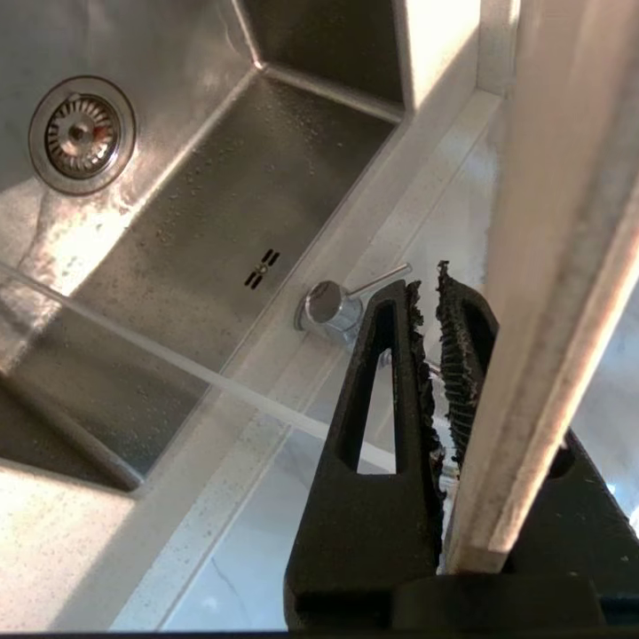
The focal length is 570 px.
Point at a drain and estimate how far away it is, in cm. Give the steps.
Position in the image: (80, 136)
Endpoints: (81, 76), (81, 193)
Size in the image = 193 - 76 = 117 px
Actual size ≈ 11.3 cm
Depth = focal length × actual size / size in the image = 570 × 11.3 / 117 = 55.1 cm
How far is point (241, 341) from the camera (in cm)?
58.4
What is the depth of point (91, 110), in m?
0.55
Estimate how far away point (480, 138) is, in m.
0.77
